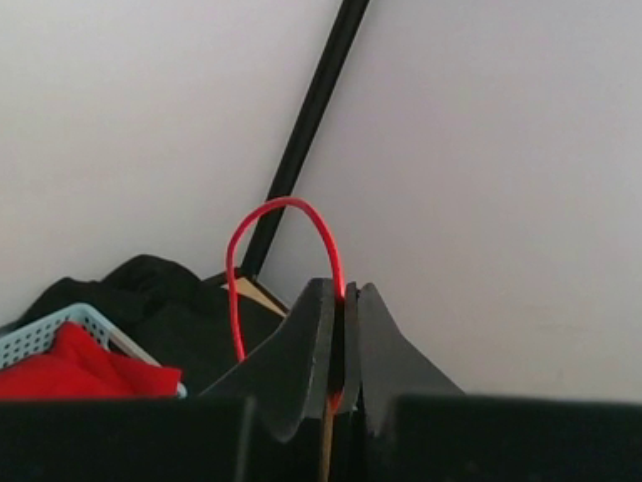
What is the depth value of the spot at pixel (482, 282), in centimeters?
100.3 centimeters
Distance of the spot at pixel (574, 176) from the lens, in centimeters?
88.2 centimeters
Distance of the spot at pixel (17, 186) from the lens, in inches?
29.8 inches
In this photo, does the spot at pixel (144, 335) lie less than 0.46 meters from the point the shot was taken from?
nope
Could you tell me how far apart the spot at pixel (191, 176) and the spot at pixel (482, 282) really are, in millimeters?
472 millimeters
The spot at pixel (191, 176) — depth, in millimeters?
994 millimeters
